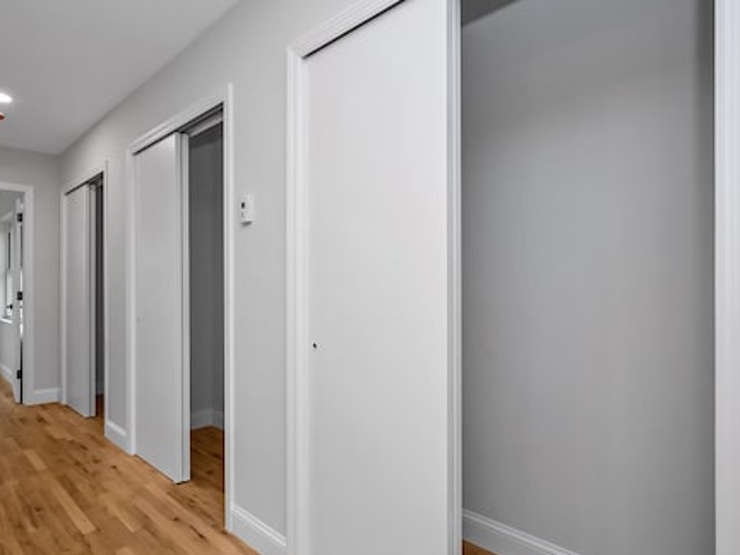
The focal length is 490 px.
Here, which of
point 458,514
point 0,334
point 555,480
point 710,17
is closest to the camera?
point 458,514

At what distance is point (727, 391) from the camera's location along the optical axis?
3.36ft

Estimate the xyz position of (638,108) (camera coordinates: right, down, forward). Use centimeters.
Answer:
(95, -61, 192)

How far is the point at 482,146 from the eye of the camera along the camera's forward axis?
2.35 m

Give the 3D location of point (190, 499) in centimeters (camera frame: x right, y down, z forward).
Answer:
(-101, 124, 264)

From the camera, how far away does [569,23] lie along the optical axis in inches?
82.0

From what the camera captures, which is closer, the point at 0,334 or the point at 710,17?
the point at 710,17

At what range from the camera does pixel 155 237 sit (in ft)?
9.96

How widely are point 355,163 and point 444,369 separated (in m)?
0.78

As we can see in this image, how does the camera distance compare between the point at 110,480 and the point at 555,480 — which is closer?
the point at 555,480

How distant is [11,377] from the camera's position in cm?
541

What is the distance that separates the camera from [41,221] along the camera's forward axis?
457 cm

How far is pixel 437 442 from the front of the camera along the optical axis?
1.53m

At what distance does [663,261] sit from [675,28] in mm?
800

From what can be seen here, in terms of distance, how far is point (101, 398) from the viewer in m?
4.87

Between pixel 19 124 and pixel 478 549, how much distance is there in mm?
4506

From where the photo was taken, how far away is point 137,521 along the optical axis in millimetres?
2348

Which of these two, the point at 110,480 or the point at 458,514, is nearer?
the point at 458,514

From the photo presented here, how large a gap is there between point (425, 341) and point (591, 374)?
0.86 meters

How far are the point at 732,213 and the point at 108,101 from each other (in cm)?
377

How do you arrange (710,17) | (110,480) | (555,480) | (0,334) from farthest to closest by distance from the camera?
(0,334), (110,480), (555,480), (710,17)

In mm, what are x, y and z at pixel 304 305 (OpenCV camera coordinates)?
(-274, 114, 1965)

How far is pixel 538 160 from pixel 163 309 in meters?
2.25
